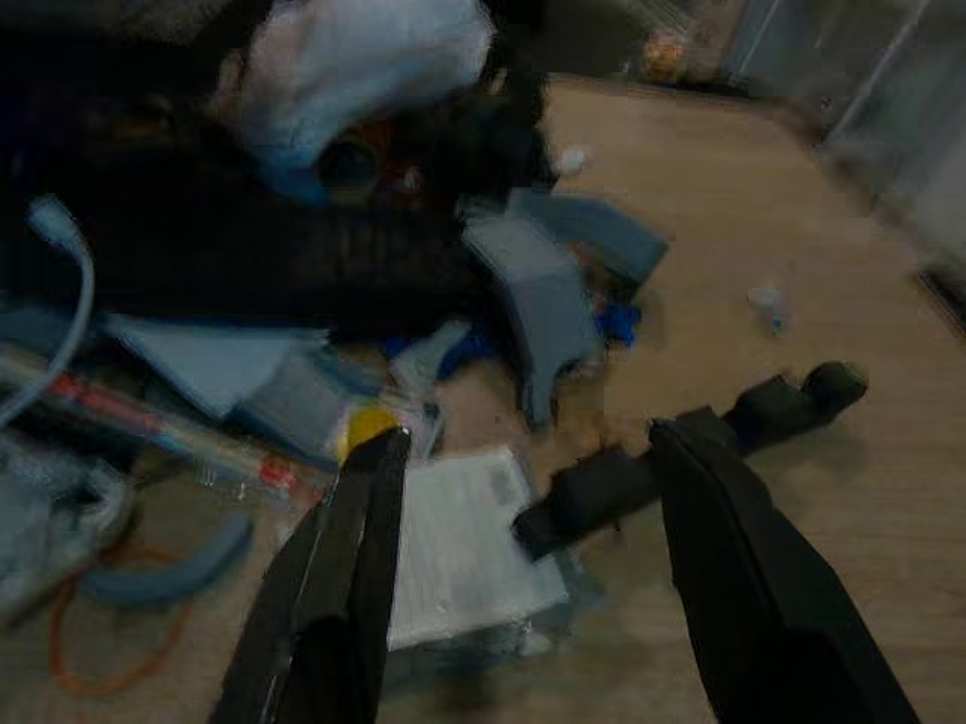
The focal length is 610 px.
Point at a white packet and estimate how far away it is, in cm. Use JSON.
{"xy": [461, 549], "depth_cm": 22.0}
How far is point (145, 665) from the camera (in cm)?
19.6
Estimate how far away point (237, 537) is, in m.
0.220
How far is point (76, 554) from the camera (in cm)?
19.6
